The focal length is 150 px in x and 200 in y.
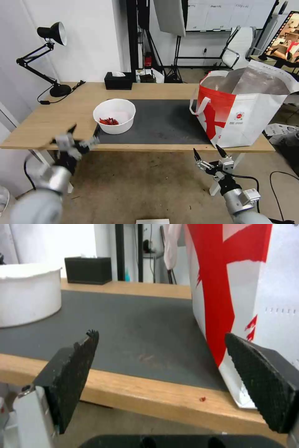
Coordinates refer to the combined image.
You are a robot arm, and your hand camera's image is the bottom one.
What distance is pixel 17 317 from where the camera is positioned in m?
0.361

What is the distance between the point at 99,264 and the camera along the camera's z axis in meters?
0.740

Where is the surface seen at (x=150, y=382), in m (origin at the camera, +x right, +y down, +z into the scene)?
(0.001, 0.057, 0.245)

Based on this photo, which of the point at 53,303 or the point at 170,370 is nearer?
the point at 170,370

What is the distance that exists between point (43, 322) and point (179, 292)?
19.84 inches

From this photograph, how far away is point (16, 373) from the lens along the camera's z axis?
0.260 meters

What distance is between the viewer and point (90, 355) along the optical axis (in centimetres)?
11.0

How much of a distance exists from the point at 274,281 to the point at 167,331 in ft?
0.755

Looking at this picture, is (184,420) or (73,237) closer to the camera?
(184,420)

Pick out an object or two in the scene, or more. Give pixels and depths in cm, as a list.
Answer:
- takeout bag (246, 295): 17.6 cm
- white round bowl (28, 297): 35.8 cm
- small red crumb (203, 399): 22.5 cm

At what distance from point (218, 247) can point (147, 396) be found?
18.3 cm

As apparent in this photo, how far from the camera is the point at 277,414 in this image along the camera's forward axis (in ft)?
0.253

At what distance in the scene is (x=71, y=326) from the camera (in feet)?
1.257

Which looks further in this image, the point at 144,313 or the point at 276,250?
the point at 144,313

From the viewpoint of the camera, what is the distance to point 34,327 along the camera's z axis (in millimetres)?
375

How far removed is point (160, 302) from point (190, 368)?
0.306 meters

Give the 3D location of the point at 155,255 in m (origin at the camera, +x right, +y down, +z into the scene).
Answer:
(0.076, -0.765, 1.940)

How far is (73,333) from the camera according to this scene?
0.354 m
